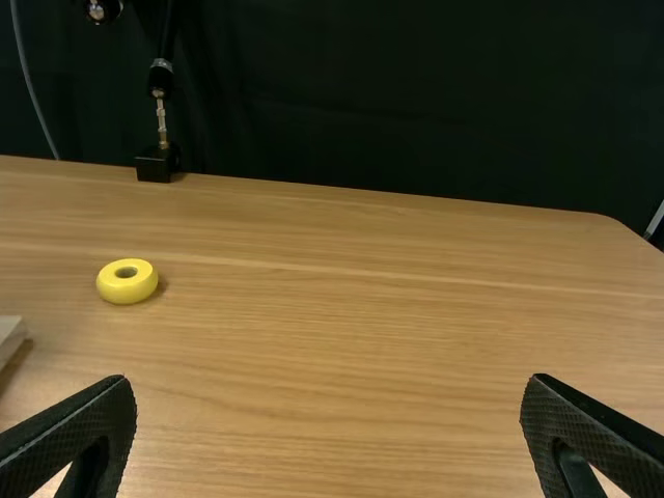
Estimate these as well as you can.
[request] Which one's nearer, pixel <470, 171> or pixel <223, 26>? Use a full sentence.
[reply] Looking at pixel <470, 171> and pixel <223, 26>, what sits nearer the lens is pixel <223, 26>.
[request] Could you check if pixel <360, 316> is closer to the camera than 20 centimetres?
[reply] Nope
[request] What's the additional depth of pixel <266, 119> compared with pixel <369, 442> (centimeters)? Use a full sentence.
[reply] The depth of pixel <266, 119> exceeds that of pixel <369, 442> by 42.1 centimetres.
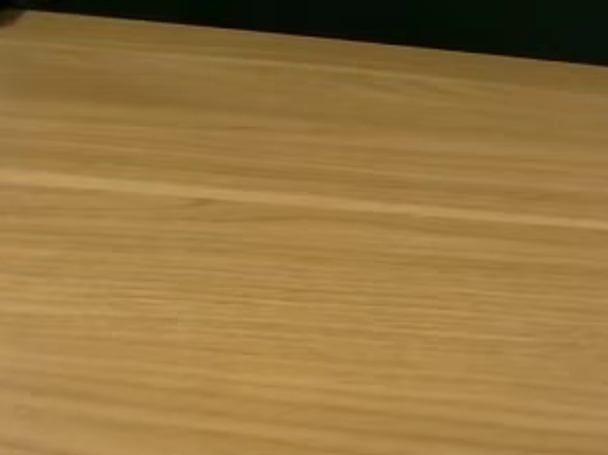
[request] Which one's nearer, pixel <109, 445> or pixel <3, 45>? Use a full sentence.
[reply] Looking at pixel <109, 445> and pixel <3, 45>, what sits nearer the lens is pixel <109, 445>.
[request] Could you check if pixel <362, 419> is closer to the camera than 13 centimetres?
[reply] Nope
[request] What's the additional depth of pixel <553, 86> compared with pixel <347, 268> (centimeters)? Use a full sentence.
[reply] The depth of pixel <553, 86> exceeds that of pixel <347, 268> by 20.0 centimetres.
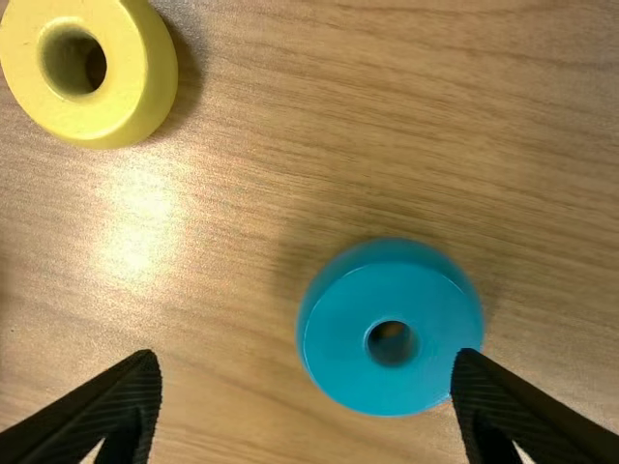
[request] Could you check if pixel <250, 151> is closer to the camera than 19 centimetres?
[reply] Yep
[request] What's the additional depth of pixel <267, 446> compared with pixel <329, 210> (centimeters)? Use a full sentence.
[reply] The depth of pixel <267, 446> exceeds that of pixel <329, 210> by 3.0 centimetres.
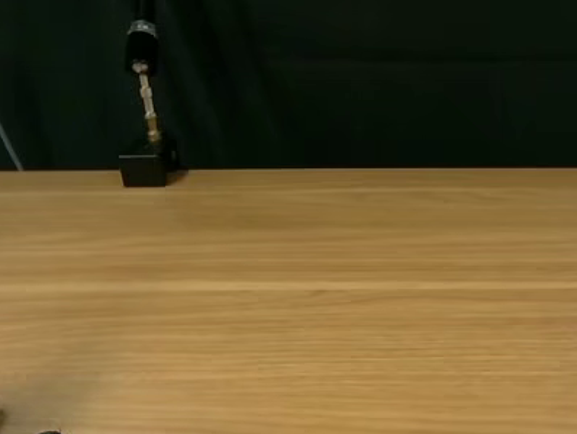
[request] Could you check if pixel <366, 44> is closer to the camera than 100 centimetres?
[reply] Yep
